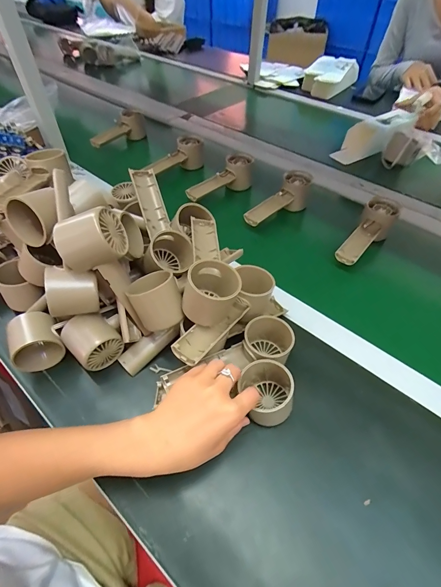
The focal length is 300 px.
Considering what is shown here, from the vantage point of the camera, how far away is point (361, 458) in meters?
0.314

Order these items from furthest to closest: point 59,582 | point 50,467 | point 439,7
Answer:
point 439,7, point 59,582, point 50,467

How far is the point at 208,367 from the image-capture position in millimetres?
300

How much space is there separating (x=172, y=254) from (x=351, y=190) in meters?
0.454

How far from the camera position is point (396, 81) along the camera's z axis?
113.2 centimetres

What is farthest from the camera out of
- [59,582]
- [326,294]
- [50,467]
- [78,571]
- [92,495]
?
[326,294]

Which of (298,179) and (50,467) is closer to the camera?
(50,467)

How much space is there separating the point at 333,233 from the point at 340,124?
716mm

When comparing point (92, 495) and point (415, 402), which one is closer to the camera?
point (415, 402)

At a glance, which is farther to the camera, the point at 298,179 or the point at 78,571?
the point at 298,179

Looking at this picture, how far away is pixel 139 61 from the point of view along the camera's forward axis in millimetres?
1346

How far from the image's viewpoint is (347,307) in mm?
685

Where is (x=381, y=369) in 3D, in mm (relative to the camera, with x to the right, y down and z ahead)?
(205, 97, 382)

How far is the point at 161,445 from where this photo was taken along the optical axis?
0.251 metres

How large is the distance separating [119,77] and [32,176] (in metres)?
1.174

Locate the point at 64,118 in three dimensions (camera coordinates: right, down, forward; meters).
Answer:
(-0.636, -0.710, 1.284)

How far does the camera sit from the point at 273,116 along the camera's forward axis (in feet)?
3.708

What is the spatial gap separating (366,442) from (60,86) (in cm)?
134.2

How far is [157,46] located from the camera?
4.727ft

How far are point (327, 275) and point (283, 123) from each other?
2.448 feet

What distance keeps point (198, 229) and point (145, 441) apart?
272 mm

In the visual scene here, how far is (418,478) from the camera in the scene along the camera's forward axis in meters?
0.299

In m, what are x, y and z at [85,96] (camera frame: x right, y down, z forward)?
(-0.489, -0.708, 1.143)
